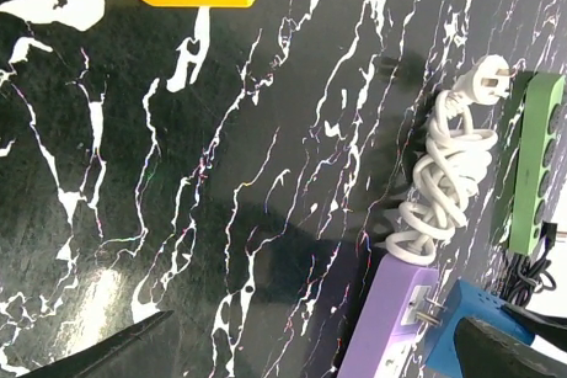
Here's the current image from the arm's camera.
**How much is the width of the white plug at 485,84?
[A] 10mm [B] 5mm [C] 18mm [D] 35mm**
[D]

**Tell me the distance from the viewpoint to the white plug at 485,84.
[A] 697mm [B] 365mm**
[B]

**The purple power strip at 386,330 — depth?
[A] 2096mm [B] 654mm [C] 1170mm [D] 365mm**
[D]

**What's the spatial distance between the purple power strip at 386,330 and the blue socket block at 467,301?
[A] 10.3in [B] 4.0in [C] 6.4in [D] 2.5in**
[D]

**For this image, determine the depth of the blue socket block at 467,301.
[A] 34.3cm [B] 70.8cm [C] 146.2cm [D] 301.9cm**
[A]

